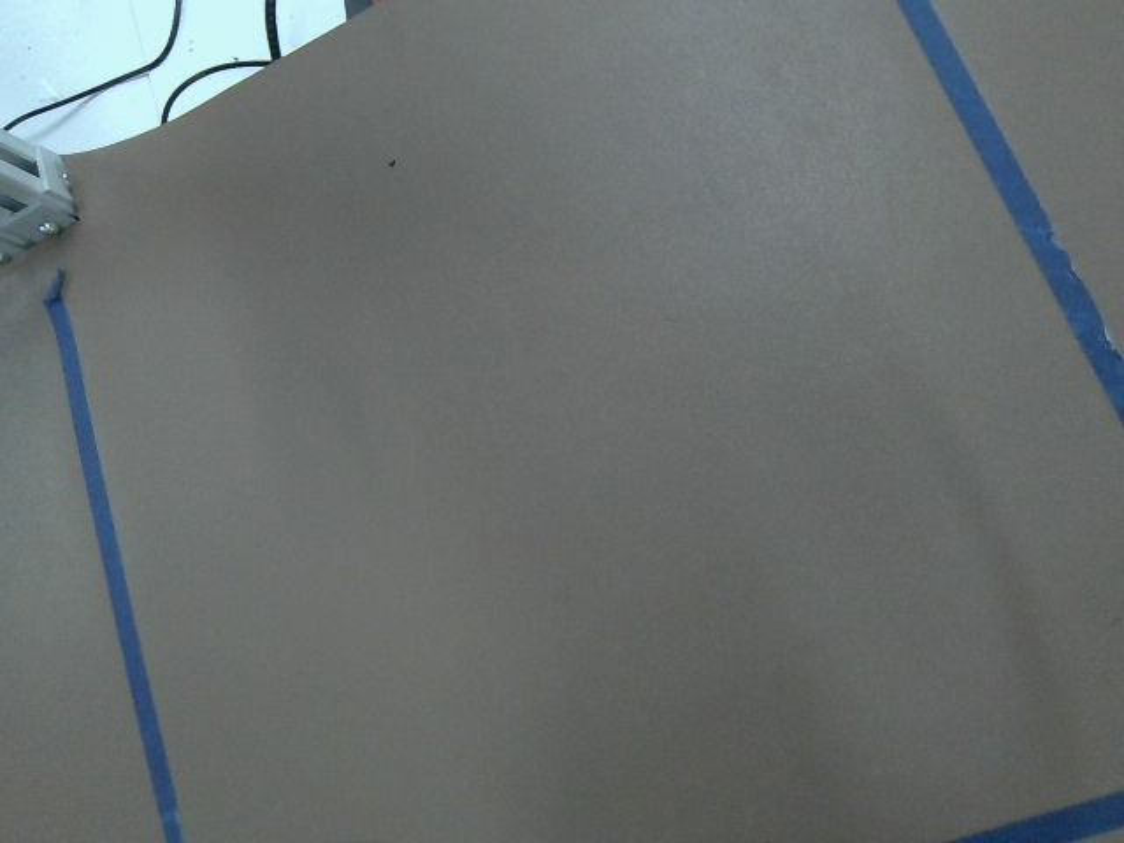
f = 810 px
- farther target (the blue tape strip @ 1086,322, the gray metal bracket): The gray metal bracket
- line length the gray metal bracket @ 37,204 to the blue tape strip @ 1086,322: 44.0 cm
